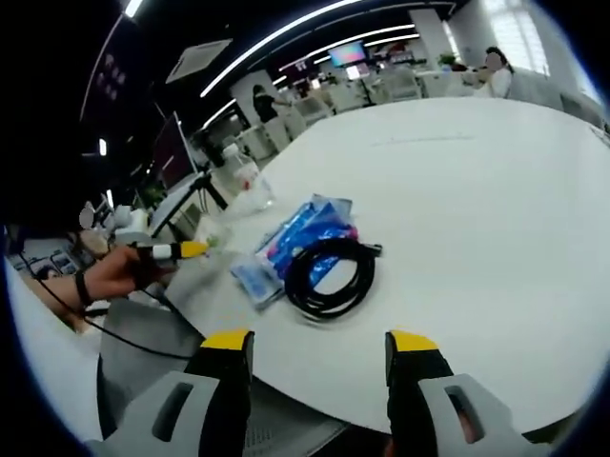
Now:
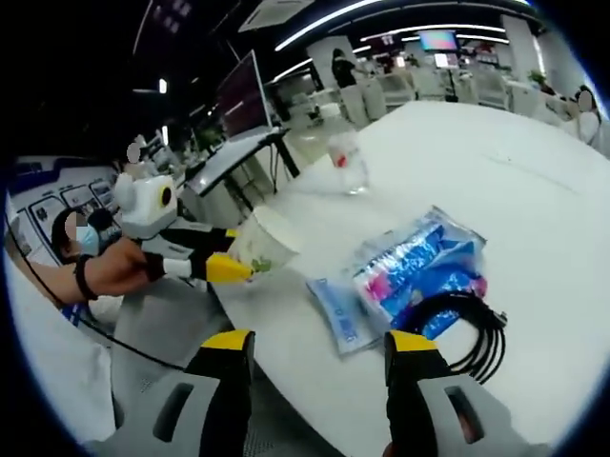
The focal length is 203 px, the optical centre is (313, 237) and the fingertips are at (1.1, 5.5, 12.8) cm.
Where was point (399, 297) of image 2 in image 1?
[281, 252]
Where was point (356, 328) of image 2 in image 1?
[265, 289]
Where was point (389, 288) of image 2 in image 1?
[276, 251]
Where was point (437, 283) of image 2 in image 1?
[313, 238]
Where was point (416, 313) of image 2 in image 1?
[299, 261]
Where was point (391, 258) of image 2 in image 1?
[279, 234]
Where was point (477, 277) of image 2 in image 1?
[348, 227]
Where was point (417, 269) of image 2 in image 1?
[295, 234]
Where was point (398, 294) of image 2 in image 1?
[281, 251]
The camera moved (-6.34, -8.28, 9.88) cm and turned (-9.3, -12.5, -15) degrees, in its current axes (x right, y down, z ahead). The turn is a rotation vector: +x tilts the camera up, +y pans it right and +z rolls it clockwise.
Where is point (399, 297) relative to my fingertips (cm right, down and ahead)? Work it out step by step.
Same point in image 1: (281, 252)
Lens distortion: small
Without the rotation = (281, 252) rotated by (9.3, 12.5, 15) degrees = (327, 216)
Parallax in y = 216 - 297 = -81 px
Pixels from centre = 216 - 237 = -21 px
Depth = (focal length * move down - pixels from centre * move ahead) / parallax = (203 * (-8.28) - (-21) * 9.88) / (-81) = (-1680.84 - (-207.48)) / (-81) = -1473.36 / (-81) = 18.2 cm
Right of the camera: about 8.5 cm
Down from the camera: about 5.9 cm
Offset = (right, down, depth) - fingertips = (8.5, 5.9, 18.2) - (1.1, 5.5, 12.8) = (7.4, 0.4, 5.4) cm
Between the fingers? no
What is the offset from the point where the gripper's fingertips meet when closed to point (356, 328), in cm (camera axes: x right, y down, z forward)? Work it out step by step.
Same point in image 1: (265, 289)
Lens distortion: too large to triangulate
Estimated depth: about 19.5 cm
Right of the camera: about 4.6 cm
Down from the camera: about 9.7 cm
Offset = (right, down, depth) - fingertips = (4.6, 9.7, 19.5) - (1.1, 5.5, 12.8) = (3.5, 4.2, 6.7) cm
Between the fingers? no
